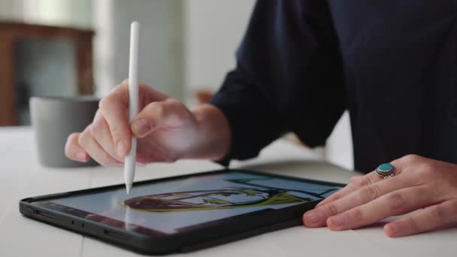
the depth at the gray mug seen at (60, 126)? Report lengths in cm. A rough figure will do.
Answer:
Roughly 100 centimetres from the viewpoint.
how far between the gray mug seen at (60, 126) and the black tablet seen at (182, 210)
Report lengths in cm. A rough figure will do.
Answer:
Best guess: 37 centimetres.
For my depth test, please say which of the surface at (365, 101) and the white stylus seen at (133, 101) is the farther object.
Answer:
The surface at (365, 101) lies farther out.
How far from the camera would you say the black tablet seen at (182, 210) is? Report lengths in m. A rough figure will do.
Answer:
It's 0.68 metres away.
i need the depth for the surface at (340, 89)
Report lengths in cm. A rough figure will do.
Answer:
The surface at (340, 89) sits about 119 centimetres away.
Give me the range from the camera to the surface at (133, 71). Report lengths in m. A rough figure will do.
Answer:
It's about 0.76 metres away.
